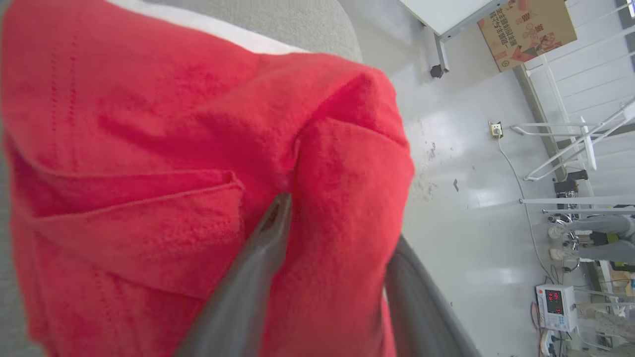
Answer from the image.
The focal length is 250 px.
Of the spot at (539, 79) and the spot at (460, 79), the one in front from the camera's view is the spot at (460, 79).
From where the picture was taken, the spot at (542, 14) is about 166 cm away.
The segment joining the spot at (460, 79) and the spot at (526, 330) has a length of 160 cm.
